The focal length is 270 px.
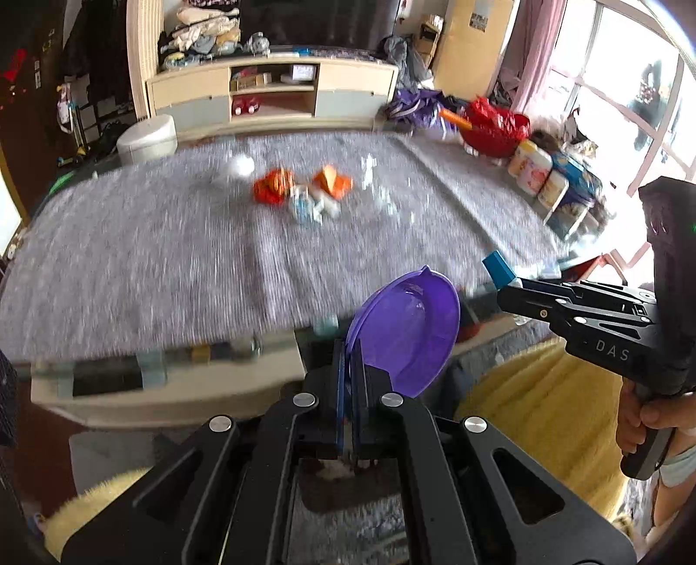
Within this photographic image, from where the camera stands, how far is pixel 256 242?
0.273 meters

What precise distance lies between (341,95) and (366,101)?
0.168m

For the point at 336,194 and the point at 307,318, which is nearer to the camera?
the point at 307,318

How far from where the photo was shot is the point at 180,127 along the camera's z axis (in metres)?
1.129

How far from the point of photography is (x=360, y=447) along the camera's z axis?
6.5 cm

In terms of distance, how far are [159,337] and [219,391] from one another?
161 millimetres

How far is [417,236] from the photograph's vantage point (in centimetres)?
32.0

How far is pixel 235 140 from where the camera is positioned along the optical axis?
430 mm

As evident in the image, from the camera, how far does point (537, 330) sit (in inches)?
28.95

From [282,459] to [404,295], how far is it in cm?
10.2

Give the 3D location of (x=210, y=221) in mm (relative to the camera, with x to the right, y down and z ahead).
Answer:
(-166, -70, 287)

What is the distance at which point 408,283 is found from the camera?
0.130 m

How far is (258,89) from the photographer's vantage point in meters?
1.183

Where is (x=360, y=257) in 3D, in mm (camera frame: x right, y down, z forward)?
(12, -24, 284)

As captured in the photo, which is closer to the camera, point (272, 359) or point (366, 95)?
point (272, 359)

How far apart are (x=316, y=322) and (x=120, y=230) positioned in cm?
29.9

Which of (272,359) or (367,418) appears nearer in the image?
(367,418)

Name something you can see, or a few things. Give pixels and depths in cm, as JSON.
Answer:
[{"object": "orange packet", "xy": [332, 182], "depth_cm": 33.6}, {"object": "white wad", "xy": [241, 165], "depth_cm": 32.4}, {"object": "orange wrapper", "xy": [271, 191], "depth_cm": 29.4}, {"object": "grey tablecloth", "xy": [173, 260], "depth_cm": 24.3}, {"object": "purple plastic bowl", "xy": [406, 327], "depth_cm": 14.3}, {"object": "red basket", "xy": [495, 128], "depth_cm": 49.8}]
